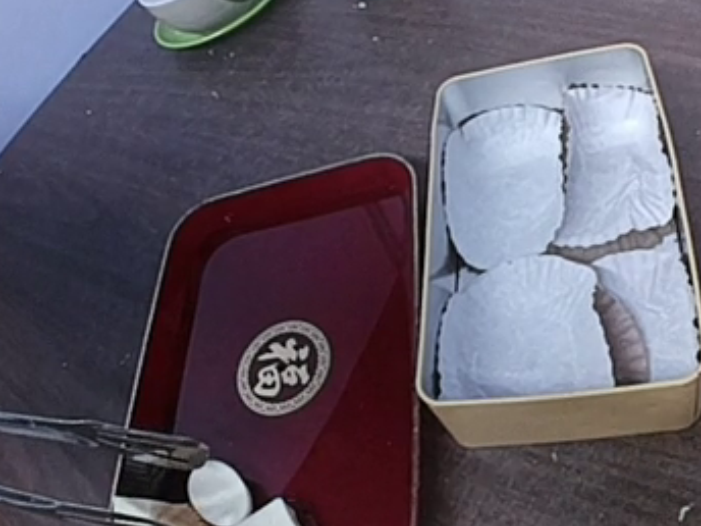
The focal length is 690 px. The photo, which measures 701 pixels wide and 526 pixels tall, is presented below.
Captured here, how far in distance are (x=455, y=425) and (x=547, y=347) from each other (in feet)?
0.197

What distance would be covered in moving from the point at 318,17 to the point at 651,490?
0.449 m

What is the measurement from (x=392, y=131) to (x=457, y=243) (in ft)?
0.396

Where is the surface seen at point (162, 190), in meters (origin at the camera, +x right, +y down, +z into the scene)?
(-0.142, -0.054, 0.506)

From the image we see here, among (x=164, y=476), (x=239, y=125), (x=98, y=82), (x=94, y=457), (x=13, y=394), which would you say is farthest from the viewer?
(x=98, y=82)

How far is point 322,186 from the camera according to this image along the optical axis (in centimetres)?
41.8

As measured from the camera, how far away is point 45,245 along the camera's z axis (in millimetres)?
535

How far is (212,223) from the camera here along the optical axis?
0.444 meters

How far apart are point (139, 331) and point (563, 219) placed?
10.55 inches

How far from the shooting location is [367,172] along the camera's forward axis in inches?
15.92

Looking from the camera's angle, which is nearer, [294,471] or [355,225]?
[294,471]

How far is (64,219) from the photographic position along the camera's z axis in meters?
0.547

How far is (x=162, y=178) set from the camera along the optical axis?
515 mm

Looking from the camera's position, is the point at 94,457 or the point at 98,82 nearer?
the point at 94,457

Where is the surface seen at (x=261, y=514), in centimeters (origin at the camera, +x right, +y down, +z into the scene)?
(-4.0, 11.5, 30.0)

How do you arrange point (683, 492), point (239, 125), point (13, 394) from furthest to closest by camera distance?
point (239, 125) → point (13, 394) → point (683, 492)

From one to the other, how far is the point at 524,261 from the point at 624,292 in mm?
51

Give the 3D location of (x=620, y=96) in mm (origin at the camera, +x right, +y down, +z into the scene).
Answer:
(143, -87, 340)

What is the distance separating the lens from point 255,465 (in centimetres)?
33.6

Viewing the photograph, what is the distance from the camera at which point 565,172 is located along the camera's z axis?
33.1 centimetres

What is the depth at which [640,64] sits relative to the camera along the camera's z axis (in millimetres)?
325

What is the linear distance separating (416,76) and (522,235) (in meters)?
0.172

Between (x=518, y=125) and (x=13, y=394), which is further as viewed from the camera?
(x=13, y=394)
